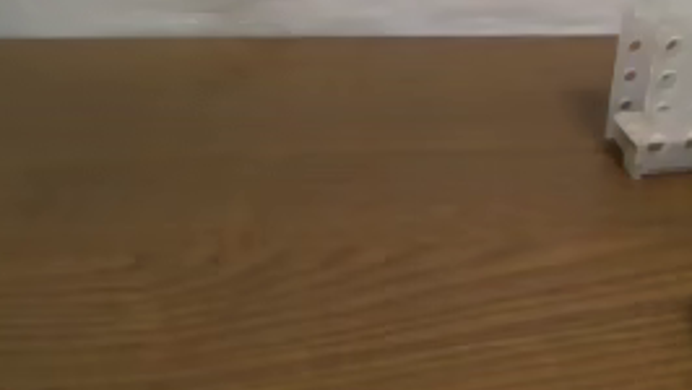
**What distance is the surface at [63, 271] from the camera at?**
Around 40.6 cm

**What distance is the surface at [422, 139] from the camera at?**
Around 49.5 cm

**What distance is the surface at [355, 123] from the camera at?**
Around 51.2 cm

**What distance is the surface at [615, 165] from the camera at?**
Around 46.7 cm

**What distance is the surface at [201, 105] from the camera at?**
Around 53.6 cm

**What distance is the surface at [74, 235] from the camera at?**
Around 42.9 cm

